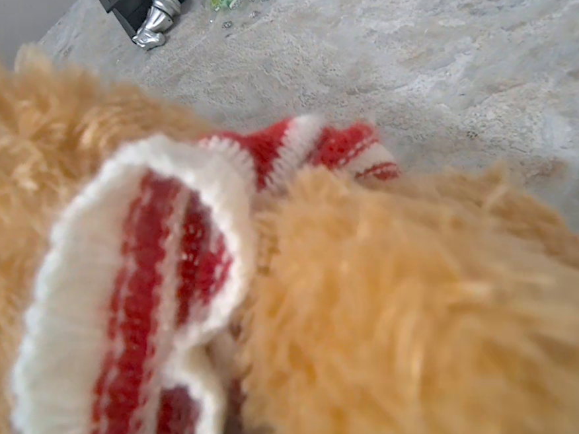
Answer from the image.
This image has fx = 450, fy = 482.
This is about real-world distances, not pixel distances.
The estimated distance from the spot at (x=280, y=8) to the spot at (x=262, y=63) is six centimetres.
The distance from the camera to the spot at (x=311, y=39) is thirty-four centimetres.
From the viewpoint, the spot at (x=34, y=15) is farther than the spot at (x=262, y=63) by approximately twenty-four centimetres.
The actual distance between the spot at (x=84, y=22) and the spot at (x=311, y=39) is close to thirty-two centimetres.
